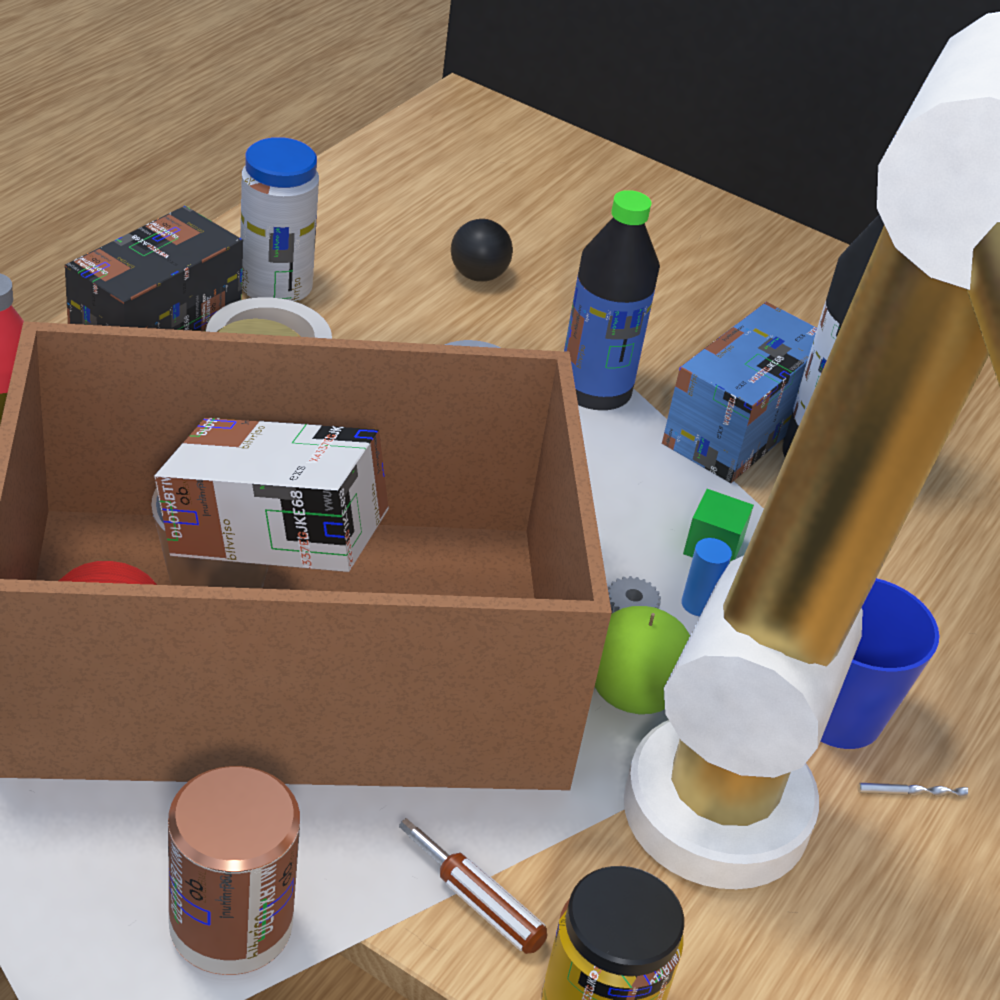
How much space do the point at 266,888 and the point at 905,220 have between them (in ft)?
1.655

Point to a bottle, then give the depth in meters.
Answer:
(612, 305), 1.408 meters

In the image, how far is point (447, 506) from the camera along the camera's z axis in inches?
52.33

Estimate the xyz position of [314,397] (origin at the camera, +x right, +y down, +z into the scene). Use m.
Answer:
(-0.132, -0.073, 1.250)

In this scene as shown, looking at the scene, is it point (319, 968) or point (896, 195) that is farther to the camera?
point (319, 968)

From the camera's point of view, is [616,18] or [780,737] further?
[616,18]

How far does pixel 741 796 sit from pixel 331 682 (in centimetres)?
26.7

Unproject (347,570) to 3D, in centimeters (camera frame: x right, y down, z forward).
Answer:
(-9.9, 4.6, 113.3)

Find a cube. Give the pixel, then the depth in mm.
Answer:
[719,522], 1332 mm

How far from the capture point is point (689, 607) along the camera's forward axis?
130.8 centimetres

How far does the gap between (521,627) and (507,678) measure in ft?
0.151

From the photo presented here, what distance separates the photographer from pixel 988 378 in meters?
1.584

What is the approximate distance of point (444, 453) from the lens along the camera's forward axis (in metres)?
1.293

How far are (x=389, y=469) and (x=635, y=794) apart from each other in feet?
1.048

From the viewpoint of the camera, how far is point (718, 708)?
1.036m

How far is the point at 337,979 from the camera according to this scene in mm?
1745

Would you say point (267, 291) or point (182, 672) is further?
point (267, 291)

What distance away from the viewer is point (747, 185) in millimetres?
1755

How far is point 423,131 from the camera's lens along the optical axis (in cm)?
178.8
